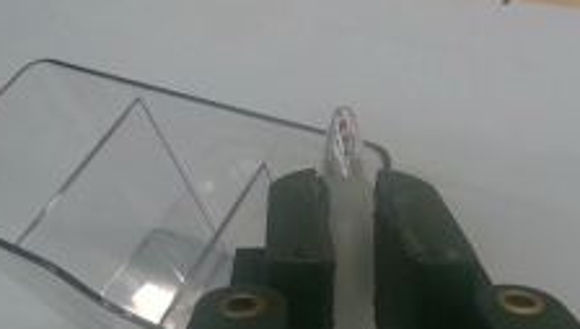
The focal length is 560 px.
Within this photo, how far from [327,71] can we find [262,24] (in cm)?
6.2

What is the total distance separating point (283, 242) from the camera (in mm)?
84

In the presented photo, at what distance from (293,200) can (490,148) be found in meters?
0.186

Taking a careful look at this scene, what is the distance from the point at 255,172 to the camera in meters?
0.179

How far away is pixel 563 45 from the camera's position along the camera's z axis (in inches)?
11.51

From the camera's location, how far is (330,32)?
1.095 feet

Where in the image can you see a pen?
[345,146]

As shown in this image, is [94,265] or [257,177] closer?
[257,177]

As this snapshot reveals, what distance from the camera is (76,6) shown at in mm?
405

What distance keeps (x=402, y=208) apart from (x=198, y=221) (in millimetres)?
162

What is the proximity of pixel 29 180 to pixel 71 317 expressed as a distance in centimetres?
6.6

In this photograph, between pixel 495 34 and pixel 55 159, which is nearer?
pixel 55 159

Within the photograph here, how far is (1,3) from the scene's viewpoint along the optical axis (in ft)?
1.403

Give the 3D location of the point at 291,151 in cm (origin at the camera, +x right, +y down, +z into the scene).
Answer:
(0.1, -0.3, 16.0)

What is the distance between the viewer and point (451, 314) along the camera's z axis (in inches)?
3.01

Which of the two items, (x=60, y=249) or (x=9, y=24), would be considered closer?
(x=60, y=249)

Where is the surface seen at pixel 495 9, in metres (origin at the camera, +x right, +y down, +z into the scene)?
(0.115, -0.086, 0.319)

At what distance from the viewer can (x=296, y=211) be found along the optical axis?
0.094 metres
